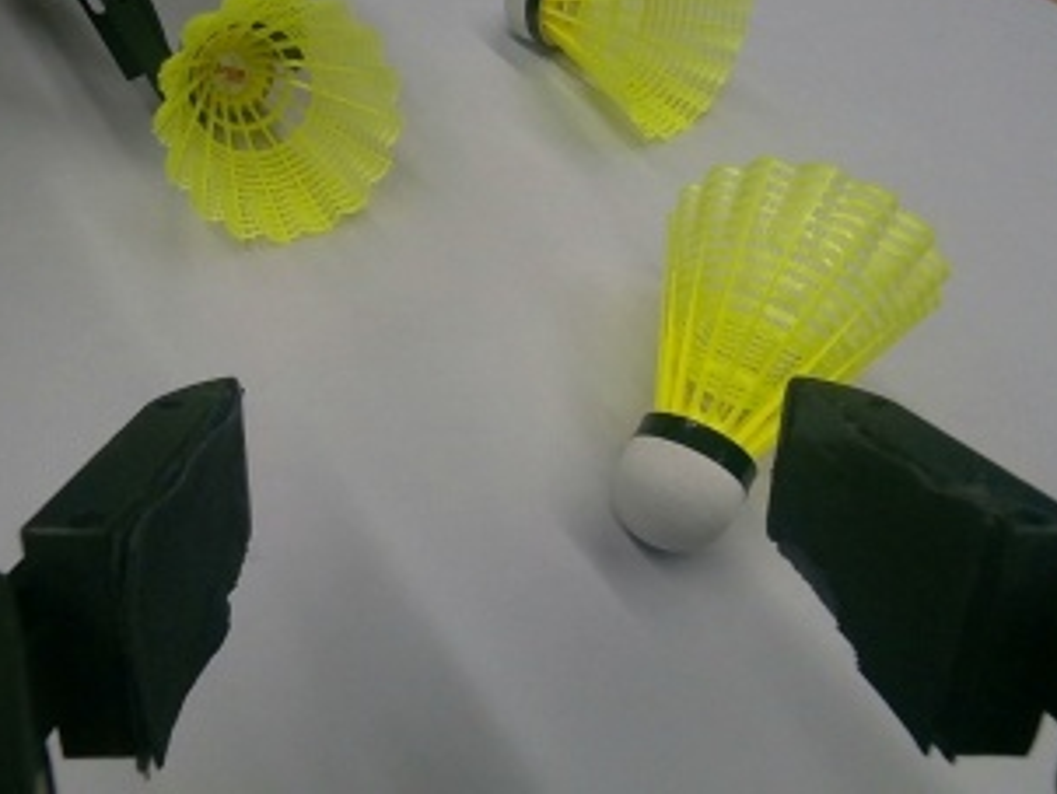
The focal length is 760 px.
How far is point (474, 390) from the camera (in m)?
0.190
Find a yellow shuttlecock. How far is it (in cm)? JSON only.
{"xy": [278, 117], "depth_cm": 22.0}
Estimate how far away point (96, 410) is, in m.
0.178
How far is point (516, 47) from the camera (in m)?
0.282
